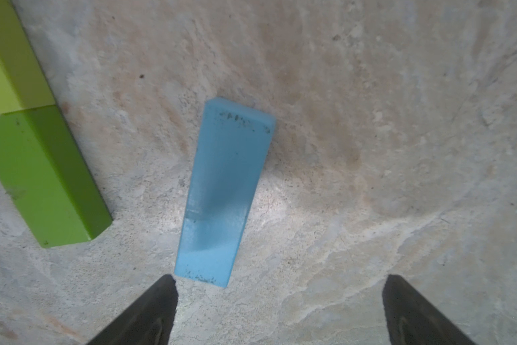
1. What's the minimum gripper opening that fits around the light blue block seen at [224, 193]? Answer in millimetres.
~28 millimetres.
2. I'd like to know the distance between the counter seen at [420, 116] and the green block seen at [37, 176]. Answer in millimetres.
~173 millimetres.
3. How long do you think the light blue block seen at [224, 193] is? Answer in millimetres.
~87 millimetres.
4. Looking at this photo, what's the depth of the counter? Answer in millimetres.
~101 millimetres.
